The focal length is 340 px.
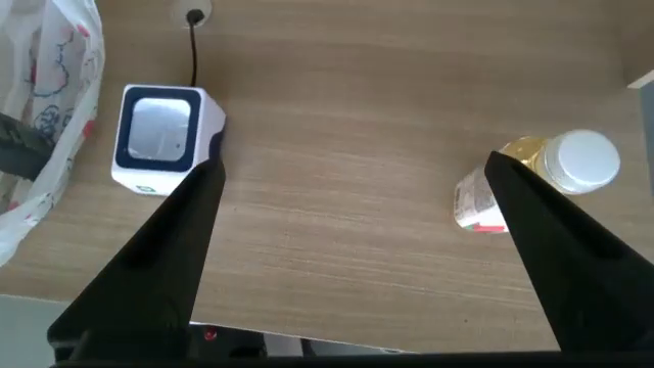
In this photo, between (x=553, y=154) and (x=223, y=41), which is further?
(x=223, y=41)

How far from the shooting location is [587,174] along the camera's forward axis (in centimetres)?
22.1

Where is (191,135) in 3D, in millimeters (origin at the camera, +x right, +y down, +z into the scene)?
(-145, -50, 356)

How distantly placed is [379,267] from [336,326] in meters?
0.079

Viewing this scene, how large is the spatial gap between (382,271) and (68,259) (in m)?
0.366

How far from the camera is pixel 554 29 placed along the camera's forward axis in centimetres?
45.9

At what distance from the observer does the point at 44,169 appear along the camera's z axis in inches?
14.38

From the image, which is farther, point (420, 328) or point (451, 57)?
point (451, 57)

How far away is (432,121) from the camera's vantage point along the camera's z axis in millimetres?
423

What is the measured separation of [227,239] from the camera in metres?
0.388

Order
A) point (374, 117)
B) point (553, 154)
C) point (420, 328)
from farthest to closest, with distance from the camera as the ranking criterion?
point (374, 117) → point (420, 328) → point (553, 154)

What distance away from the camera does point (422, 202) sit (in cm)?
39.5

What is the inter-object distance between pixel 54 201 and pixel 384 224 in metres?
0.391

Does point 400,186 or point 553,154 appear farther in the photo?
point 400,186

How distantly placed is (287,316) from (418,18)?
1.402 feet

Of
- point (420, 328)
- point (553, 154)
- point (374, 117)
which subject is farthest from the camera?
point (374, 117)

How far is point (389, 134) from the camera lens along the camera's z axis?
1.375 feet

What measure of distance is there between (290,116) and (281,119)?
0.012 metres

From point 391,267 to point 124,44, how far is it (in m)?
0.472

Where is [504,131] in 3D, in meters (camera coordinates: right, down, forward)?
(0.224, -0.064, 0.418)

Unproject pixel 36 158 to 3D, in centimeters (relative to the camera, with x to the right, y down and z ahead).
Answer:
(-32.7, -2.6, 37.0)

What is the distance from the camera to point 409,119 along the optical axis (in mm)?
424

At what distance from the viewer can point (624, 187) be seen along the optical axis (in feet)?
1.292
